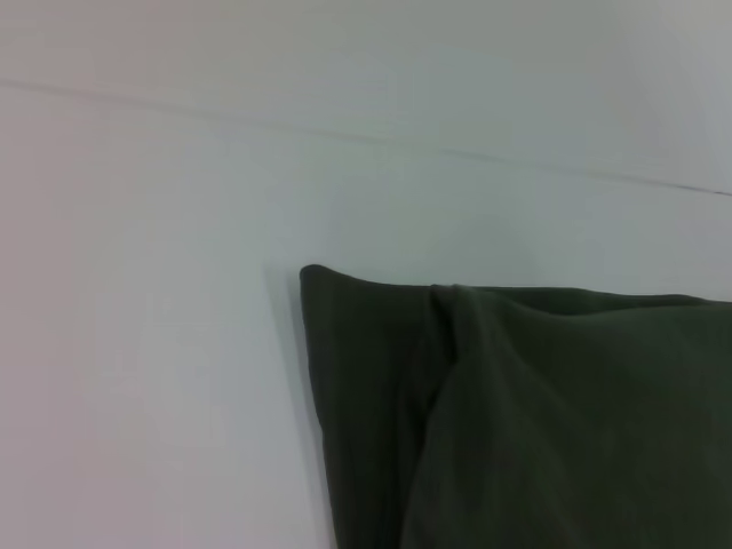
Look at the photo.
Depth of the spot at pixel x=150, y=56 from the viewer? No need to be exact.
32 cm.
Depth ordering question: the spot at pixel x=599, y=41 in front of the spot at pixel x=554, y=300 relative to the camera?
No.
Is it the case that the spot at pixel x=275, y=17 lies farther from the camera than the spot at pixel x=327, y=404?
Yes.
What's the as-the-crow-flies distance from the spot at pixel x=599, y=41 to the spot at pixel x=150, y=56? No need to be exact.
31 cm.
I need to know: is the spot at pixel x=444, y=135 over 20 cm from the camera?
Yes.
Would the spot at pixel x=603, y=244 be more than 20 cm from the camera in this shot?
Yes.
